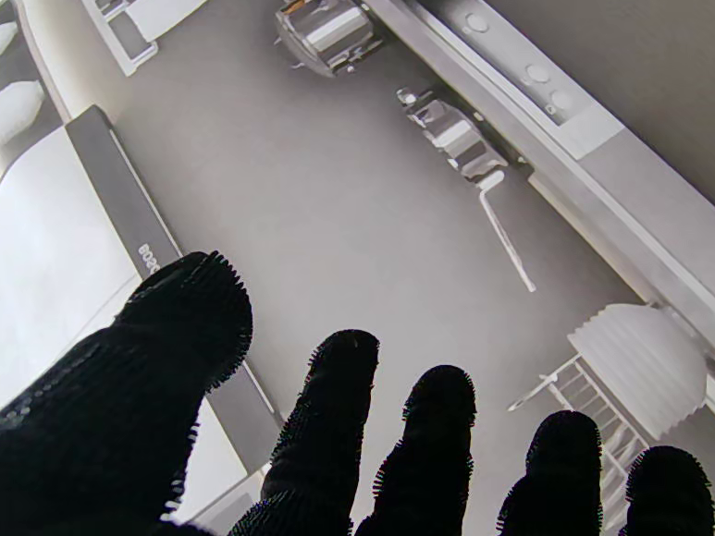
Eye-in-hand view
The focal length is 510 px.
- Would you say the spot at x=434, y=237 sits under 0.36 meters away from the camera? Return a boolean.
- False
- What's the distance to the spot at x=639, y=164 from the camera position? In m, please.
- Around 0.458 meters.
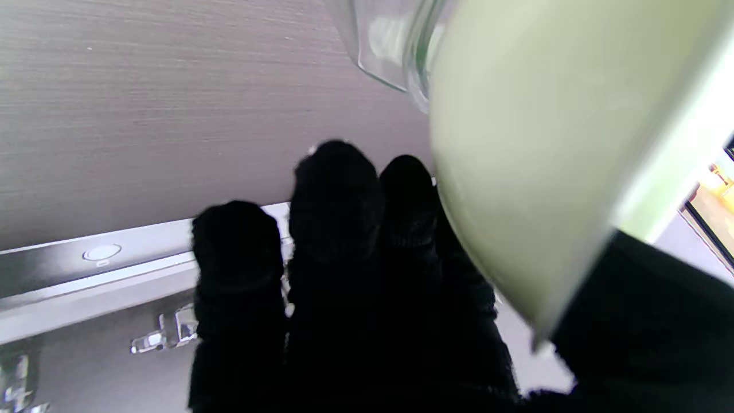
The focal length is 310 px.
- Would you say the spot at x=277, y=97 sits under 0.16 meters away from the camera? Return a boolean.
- False
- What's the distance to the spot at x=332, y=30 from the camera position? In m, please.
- Around 0.233 meters.
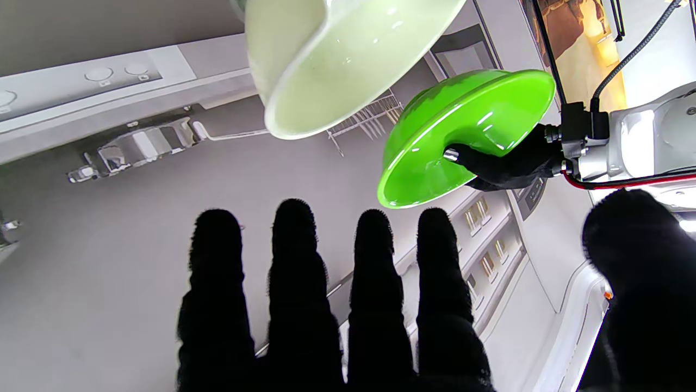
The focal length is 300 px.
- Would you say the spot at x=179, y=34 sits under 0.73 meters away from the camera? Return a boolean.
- True
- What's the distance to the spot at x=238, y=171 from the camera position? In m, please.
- Around 0.446 meters.
